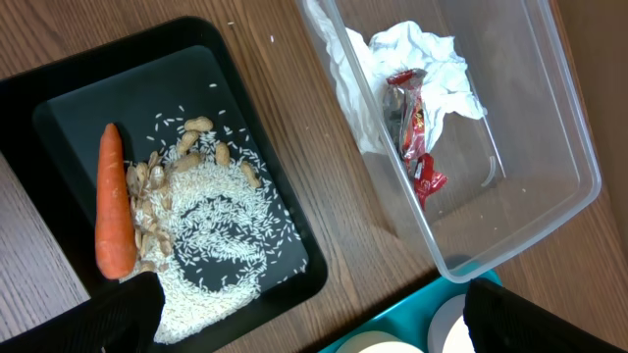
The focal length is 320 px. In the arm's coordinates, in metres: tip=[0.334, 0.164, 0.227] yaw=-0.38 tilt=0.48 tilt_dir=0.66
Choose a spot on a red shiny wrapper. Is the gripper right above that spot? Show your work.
Red shiny wrapper: pixel (417, 127)
Spot straight below the gripper: (254, 200)
Error right in the image ≈ 0.151 m
Error up in the image ≈ 0.074 m
Image right, in the arm's axes = (cos(yaw), sin(yaw)) = (cos(-0.38), sin(-0.38)) = (0.929, -0.371)
Image up, in the arm's axes = (-sin(yaw), cos(yaw)) = (0.371, 0.929)
Move = error right × image right + error up × image up = 0.151 × (0.929, -0.371) + 0.074 × (0.371, 0.929) = (0.168, 0.013) m
New position = tip + move = (0.334, 0.164) + (0.168, 0.013) = (0.502, 0.177) m
Length of the move = √(0.168² + 0.013²) = 0.169 m
Lined up (within 0.02 m)? 0.169 ≥ 0.02, so no
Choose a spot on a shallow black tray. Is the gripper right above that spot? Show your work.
Shallow black tray: pixel (59, 117)
Spot straight below the gripper: (254, 200)
Error right in the image ≈ -0.170 m
Error up in the image ≈ 0.076 m
Image right, in the arm's axes = (cos(yaw), sin(yaw)) = (cos(-0.38), sin(-0.38)) = (0.929, -0.371)
Image up, in the arm's axes = (-sin(yaw), cos(yaw)) = (0.371, 0.929)
Move = error right × image right + error up × image up = -0.170 × (0.929, -0.371) + 0.076 × (0.371, 0.929) = (-0.130, 0.134) m
New position = tip + move = (0.334, 0.164) + (-0.130, 0.134) = (0.204, 0.298) m
Length of the move = √((-0.130)² + 0.134²) = 0.187 m
Lined up (within 0.02 m)? 0.187 ≥ 0.02, so no
